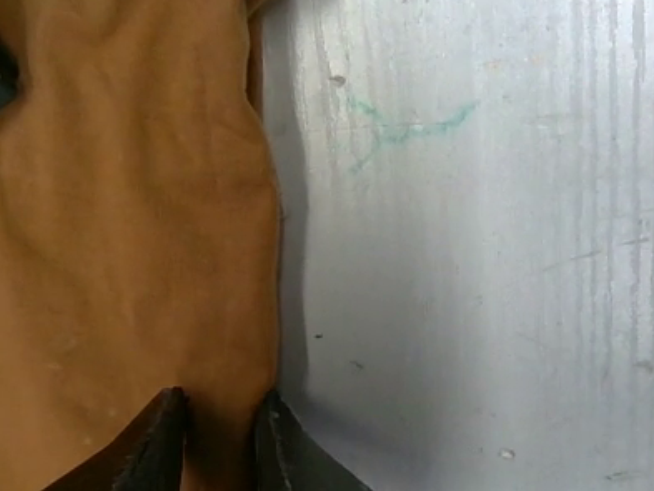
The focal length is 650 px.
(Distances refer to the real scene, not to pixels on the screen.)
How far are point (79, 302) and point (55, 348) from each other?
0.53 inches

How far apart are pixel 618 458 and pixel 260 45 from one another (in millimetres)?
111

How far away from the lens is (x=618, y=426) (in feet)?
0.437

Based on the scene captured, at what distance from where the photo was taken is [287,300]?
0.470 ft

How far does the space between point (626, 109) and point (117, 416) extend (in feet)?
0.415

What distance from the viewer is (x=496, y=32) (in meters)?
0.126

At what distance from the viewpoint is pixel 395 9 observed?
0.129 m

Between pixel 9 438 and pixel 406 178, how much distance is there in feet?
0.387

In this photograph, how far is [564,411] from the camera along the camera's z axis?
0.442ft

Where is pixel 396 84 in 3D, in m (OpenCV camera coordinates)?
(0.013, -0.031, 0.131)

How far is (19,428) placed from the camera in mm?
155

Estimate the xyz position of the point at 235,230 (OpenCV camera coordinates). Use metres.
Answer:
(-0.020, -0.003, 0.139)

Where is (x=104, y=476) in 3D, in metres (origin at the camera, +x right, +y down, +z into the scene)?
(-0.032, 0.033, 0.088)

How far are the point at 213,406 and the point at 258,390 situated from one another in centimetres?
1.2

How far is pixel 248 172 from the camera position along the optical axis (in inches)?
5.37

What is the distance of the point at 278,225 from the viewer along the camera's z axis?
0.139m

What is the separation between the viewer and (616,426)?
133 millimetres

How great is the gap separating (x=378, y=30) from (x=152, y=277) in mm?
70
